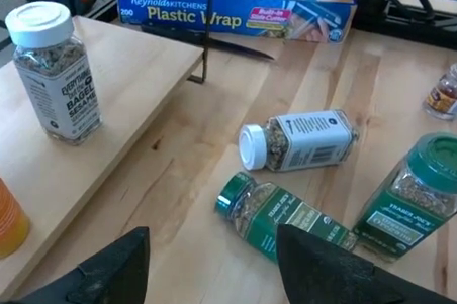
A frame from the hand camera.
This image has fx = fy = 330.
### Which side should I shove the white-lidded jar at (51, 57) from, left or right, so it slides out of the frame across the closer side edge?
Right.

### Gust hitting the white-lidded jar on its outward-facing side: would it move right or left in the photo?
Right.

